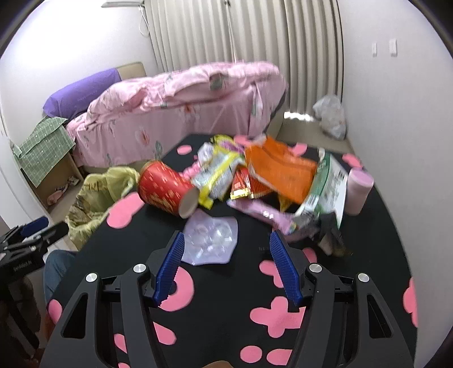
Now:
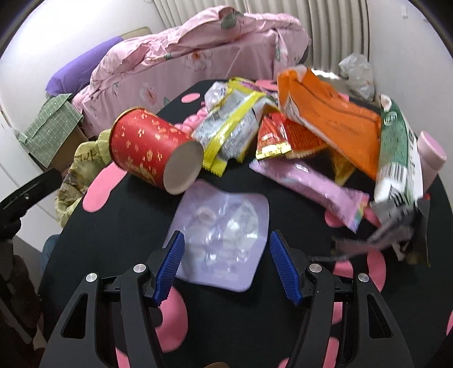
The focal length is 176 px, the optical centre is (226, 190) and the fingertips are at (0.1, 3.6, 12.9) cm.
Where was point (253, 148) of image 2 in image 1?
[229, 192]
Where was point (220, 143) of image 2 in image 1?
[209, 188]
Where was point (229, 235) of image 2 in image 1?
[215, 240]
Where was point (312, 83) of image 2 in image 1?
[271, 146]
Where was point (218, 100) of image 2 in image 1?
[208, 159]
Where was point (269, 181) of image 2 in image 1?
[238, 211]
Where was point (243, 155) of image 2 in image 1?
[222, 196]
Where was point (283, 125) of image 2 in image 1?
[248, 177]
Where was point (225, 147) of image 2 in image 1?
[212, 192]
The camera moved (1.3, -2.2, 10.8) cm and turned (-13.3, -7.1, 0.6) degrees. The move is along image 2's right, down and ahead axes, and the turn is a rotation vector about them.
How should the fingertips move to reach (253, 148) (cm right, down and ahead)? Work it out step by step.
Same point in image 1: (229, 192)
Lens distortion: small
With the camera's turn undone = (229, 192) rotated by (13.3, 7.1, -0.6) degrees = (251, 150)
Disparity in x = 251 - 253 = -2 px, too small to triangulate
Estimated depth ~ 17.9 cm
Right of the camera = (x - centre x) * depth / focal length = (253 - 226) * 17.9 / 176 = 2.7 cm
Down from the camera = (y - centre y) * depth / focal length = (148 - 190) * 17.9 / 176 = -4.3 cm
From the fingertips = (right, down, depth) - fingertips = (2.7, -4.3, 17.9) - (0.1, 3.6, 12.9) = (2.6, -7.9, 5.0) cm
Is that point where the fingertips would close? no
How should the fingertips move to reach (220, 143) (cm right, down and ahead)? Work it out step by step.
Same point in image 1: (209, 188)
Lens distortion: too large to triangulate
Estimated depth ~ 16.7 cm
Right of the camera = (x - centre x) * depth / focal length = (220 - 226) * 16.7 / 176 = -0.6 cm
Down from the camera = (y - centre y) * depth / focal length = (143 - 190) * 16.7 / 176 = -4.5 cm
From the fingertips = (right, down, depth) - fingertips = (-0.6, -4.5, 16.7) - (0.1, 3.6, 12.9) = (-0.7, -8.1, 3.8) cm
Is that point where the fingertips would close? no
